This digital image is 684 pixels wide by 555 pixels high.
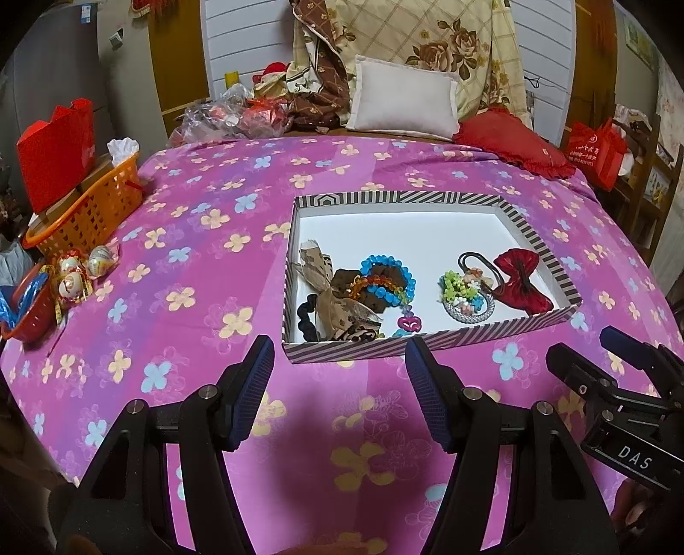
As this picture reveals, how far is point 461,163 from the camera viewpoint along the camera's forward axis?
53.9 centimetres

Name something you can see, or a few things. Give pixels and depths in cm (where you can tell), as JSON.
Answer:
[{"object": "red bow clip", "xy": [520, 280], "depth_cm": 26.2}, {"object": "silver bangle", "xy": [472, 318]}, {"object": "red cushion", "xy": [513, 143], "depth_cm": 59.1}, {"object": "orange basket", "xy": [92, 207]}, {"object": "striped box lid", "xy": [431, 342]}, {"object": "orange bead bracelet", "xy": [357, 288]}]

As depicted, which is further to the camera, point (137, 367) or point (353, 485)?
point (137, 367)

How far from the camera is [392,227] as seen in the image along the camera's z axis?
1.154 ft

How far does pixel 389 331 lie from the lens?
24.2 cm

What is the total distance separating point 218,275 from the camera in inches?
11.88

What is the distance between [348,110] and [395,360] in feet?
2.98

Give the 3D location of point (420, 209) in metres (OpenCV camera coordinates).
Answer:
(0.123, -0.105, 0.373)

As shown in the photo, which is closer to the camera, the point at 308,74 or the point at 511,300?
the point at 511,300

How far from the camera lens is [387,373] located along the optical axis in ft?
0.70

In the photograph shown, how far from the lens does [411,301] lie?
0.27m

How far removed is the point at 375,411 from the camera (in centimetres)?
19.2

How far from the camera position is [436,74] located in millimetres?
771

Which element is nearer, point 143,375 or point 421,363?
point 421,363

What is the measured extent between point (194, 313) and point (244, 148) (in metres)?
0.56

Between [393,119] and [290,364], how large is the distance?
0.87 metres

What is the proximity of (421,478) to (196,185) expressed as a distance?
2.028 feet

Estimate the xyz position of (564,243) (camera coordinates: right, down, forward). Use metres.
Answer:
(0.403, -0.064, 0.339)
